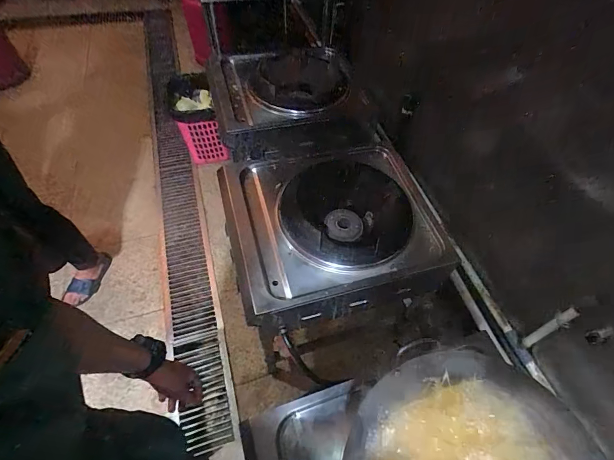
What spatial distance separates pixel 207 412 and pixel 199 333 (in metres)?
0.287

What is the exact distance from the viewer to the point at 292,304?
0.839m

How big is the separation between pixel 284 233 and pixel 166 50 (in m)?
2.137

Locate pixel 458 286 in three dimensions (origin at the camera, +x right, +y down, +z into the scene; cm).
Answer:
(51.7, 19.4, 114.8)

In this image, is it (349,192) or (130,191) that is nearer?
(349,192)

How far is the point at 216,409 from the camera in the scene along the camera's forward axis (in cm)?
122.8

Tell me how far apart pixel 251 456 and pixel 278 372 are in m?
0.617

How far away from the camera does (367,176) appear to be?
1041mm

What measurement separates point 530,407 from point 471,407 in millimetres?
107

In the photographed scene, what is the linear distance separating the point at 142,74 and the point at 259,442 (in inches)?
90.48

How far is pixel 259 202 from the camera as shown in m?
1.022

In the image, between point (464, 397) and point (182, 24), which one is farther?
point (182, 24)

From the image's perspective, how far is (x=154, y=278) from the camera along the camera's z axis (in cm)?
150.2

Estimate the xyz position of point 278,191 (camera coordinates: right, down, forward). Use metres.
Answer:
(-0.088, -0.121, 1.106)

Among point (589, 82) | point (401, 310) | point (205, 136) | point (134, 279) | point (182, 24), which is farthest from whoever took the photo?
point (182, 24)

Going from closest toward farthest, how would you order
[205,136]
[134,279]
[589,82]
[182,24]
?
[589,82] < [134,279] < [205,136] < [182,24]

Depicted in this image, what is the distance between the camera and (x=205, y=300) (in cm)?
146.2

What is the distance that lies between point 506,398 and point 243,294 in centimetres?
60.2

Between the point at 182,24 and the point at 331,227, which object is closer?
the point at 331,227

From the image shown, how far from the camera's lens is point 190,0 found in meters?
2.220

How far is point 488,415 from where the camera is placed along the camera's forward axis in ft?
1.979

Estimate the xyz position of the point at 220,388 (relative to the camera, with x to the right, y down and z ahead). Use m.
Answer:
(-0.308, 0.571, 1.272)

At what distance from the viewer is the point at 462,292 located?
115.7 centimetres
